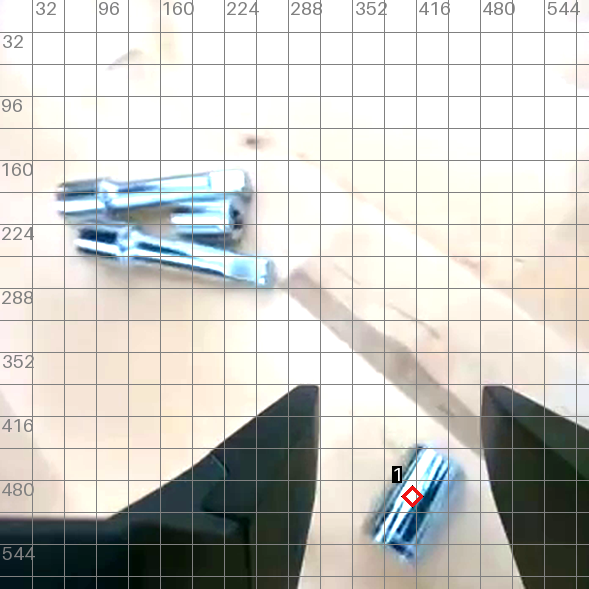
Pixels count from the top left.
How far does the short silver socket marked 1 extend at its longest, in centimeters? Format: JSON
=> {"result_cm": 2.6}
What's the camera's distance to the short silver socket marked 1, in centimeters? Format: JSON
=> {"result_cm": 13.4}
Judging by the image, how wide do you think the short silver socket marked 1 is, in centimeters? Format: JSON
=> {"result_cm": 1.6}
